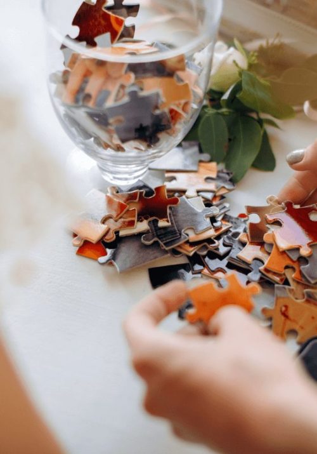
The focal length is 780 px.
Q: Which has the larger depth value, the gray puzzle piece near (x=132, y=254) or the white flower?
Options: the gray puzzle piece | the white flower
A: the white flower
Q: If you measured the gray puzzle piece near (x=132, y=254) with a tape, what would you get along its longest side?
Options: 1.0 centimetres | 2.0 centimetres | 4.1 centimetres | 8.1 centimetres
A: 4.1 centimetres
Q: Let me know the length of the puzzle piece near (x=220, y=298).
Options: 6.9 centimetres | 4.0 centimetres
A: 4.0 centimetres
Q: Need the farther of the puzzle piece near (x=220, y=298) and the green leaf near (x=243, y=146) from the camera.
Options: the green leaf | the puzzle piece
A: the green leaf
